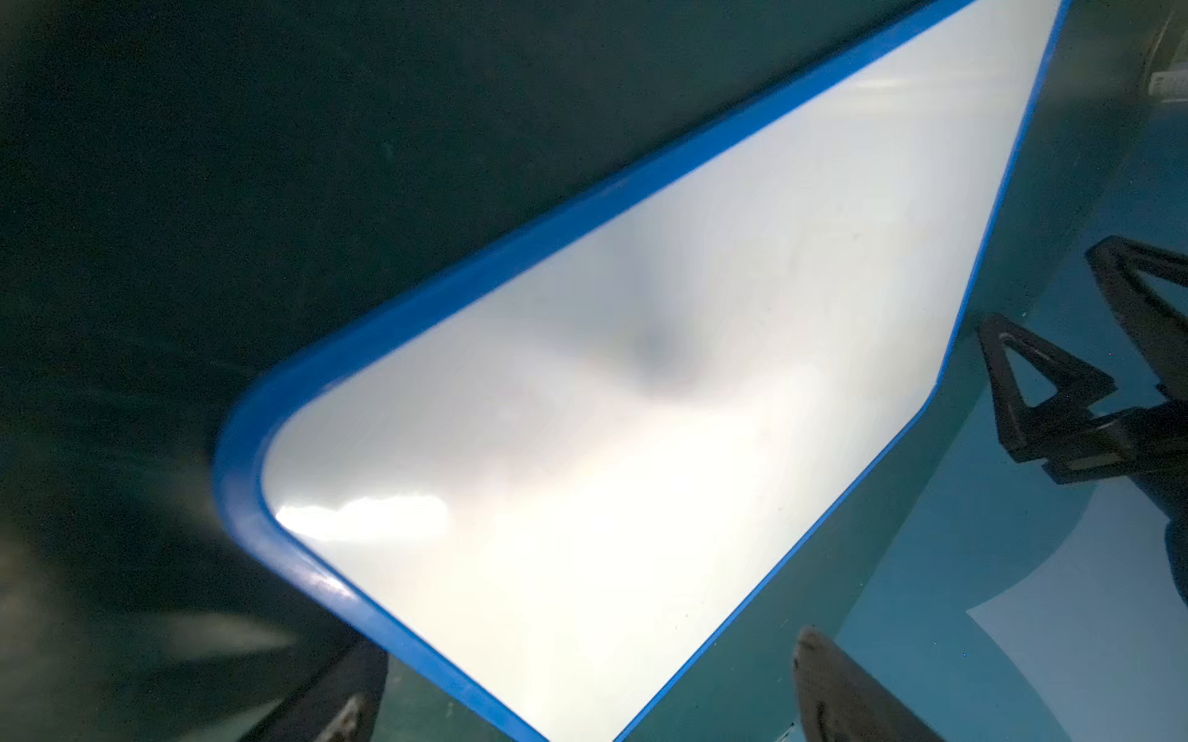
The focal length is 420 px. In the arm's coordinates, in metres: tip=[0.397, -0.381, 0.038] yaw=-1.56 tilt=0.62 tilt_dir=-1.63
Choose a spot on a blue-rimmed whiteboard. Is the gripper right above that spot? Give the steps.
Blue-rimmed whiteboard: pixel (538, 470)
Going straight down, the gripper lands at: (538, 552)
Gap right in the picture ≈ 0.002 m
Gap up in the picture ≈ 0.025 m
Picture right, in the arm's axes = (cos(yaw), sin(yaw)) = (cos(-1.56), sin(-1.56)) = (0.011, -1.000)
Picture up, in the arm's axes = (-sin(yaw), cos(yaw)) = (1.000, 0.011)
Move = gap right · picture right + gap up · picture up = 0.002 · (0.011, -1.000) + 0.025 · (1.000, 0.011) = (0.025, -0.002) m
Target = tip + move = (0.397, -0.381) + (0.025, -0.002) = (0.422, -0.383) m
Distance to move = √(0.025² + (-0.002)²) = 0.025 m
Lined up (within 0.02 m)? 0.025 ≥ 0.02, so no
